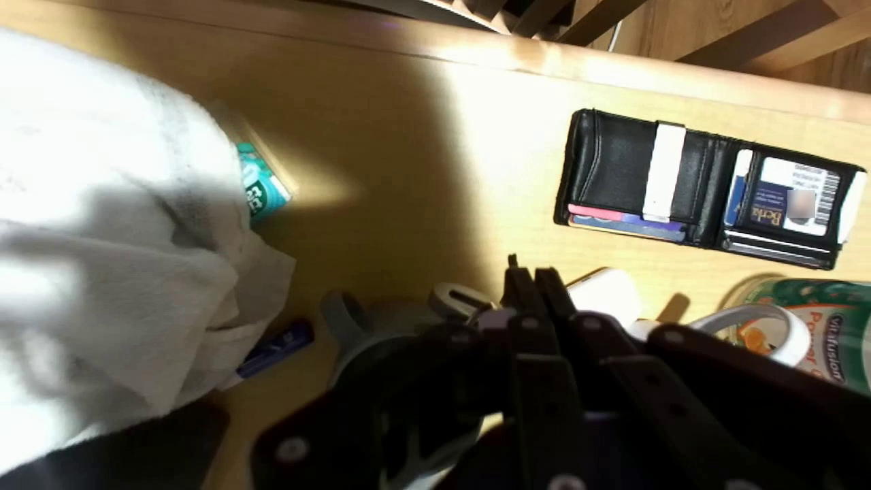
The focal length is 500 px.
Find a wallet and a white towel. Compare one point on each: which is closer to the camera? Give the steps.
Wallet: at (667, 182), depth ≈ 35.6 cm
White towel: at (146, 283), depth ≈ 20.7 cm
Comparison: 20.7 < 35.6
Answer: white towel
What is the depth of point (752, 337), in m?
0.358
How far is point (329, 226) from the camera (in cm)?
33.8
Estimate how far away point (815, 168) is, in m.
0.369
